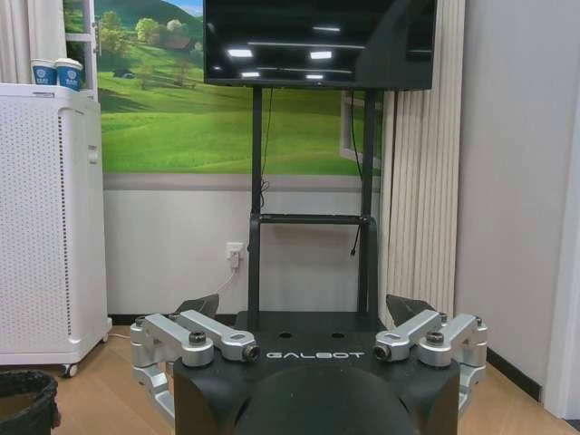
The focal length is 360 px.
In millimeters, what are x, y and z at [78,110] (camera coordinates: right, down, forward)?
(-764, -407, 1289)

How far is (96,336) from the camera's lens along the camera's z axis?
147.7 cm

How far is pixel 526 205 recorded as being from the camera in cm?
129.9

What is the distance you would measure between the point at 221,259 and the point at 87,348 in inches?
27.04

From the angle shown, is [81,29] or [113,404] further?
[81,29]

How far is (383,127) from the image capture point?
1.666 metres

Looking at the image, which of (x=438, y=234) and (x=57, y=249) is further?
(x=438, y=234)

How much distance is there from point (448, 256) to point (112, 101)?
1773mm

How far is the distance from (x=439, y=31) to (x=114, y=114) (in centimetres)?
155.7

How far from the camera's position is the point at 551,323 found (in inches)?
47.19

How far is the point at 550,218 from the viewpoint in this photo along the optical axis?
3.938 ft

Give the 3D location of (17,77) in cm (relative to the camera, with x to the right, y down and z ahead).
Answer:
(-114.7, -61.3, 149.6)

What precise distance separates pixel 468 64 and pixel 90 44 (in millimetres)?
1758

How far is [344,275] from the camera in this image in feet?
6.071

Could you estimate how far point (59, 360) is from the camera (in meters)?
1.313

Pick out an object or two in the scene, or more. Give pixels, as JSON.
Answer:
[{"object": "trash bin", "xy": [26, 399]}]

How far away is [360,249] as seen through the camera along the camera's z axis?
5.648 ft

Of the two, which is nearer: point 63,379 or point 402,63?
point 63,379
